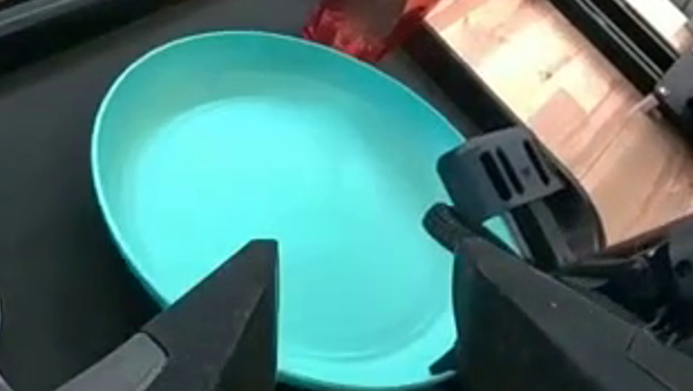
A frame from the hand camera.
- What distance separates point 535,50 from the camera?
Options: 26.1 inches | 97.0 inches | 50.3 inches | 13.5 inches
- 26.1 inches
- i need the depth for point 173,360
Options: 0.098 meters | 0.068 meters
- 0.068 meters
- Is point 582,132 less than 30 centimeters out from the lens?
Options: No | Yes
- No
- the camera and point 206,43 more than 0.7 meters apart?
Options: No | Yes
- No
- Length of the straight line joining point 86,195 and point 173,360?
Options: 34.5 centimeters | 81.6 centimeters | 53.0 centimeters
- 34.5 centimeters
